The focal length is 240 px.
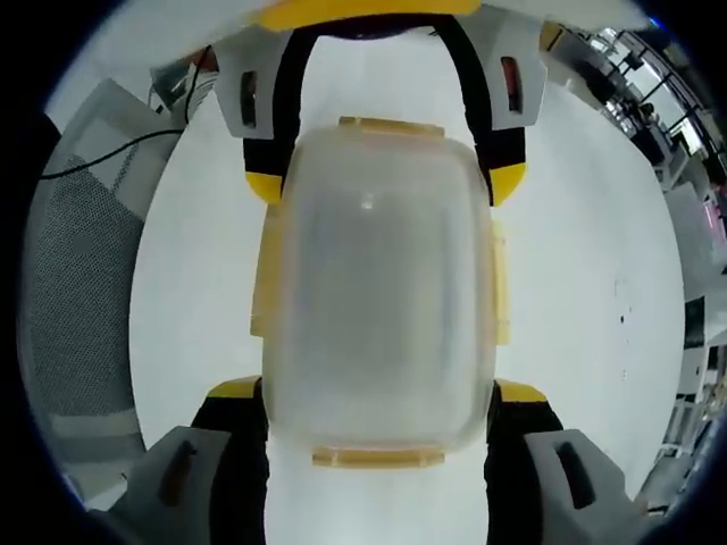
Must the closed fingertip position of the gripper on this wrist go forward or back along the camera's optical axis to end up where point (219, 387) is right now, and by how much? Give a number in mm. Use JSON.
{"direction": "back", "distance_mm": 49}

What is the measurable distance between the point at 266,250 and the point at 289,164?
4.4 centimetres

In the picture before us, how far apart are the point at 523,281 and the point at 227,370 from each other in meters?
0.256

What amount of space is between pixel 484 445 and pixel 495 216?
0.666ft

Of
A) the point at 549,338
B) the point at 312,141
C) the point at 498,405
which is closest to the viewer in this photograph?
the point at 498,405

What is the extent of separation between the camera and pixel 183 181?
183 millimetres

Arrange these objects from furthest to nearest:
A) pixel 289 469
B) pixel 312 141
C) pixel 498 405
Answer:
pixel 289 469, pixel 312 141, pixel 498 405

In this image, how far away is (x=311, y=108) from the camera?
8.02 inches

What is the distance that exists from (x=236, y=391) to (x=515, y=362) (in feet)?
0.648

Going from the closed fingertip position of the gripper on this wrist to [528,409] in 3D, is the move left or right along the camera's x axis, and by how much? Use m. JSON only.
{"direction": "right", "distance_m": 0.047}

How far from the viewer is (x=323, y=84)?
0.701ft

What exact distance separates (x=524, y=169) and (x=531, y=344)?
0.152 meters

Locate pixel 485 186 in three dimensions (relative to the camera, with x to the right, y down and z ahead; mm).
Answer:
(60, -47, 110)

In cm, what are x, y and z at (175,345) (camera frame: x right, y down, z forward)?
(-17.4, 6.2, 15.3)

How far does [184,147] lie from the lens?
192 millimetres

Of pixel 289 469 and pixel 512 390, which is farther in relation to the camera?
pixel 289 469

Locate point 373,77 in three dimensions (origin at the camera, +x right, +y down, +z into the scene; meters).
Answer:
(0.001, -0.242, 0.220)

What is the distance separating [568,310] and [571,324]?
1.5 centimetres

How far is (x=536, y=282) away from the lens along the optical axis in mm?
181

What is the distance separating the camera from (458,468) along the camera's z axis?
14.7 centimetres

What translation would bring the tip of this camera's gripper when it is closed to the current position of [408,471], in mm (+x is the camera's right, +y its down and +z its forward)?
(18, 103, 17)

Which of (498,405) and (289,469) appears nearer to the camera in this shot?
(498,405)

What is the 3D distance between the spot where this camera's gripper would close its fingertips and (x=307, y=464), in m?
0.115

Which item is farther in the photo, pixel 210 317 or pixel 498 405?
pixel 210 317

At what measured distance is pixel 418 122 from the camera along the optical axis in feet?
0.677

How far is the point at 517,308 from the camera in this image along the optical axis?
6.90 inches

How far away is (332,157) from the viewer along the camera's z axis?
0.112 metres
